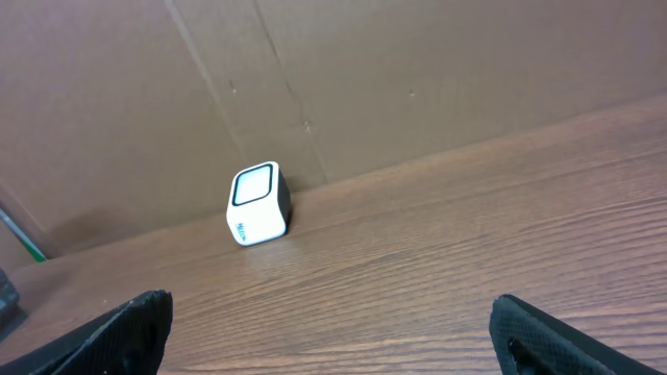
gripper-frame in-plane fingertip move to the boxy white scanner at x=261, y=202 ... left 4 inches / down 7 inches
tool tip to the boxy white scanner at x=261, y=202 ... 18 inches
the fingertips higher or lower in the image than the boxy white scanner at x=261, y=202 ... lower
